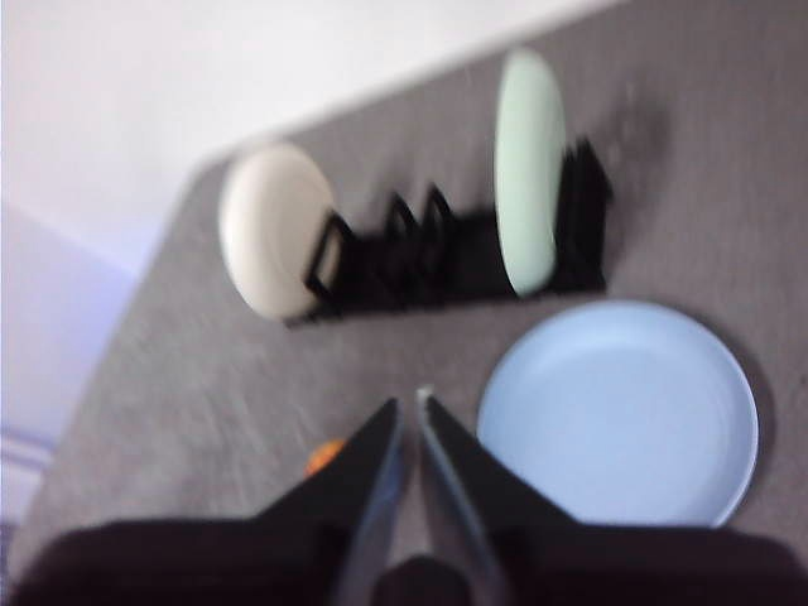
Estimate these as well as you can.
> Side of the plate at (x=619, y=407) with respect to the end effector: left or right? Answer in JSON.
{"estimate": "right"}
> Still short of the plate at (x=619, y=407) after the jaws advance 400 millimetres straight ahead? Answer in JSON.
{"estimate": false}
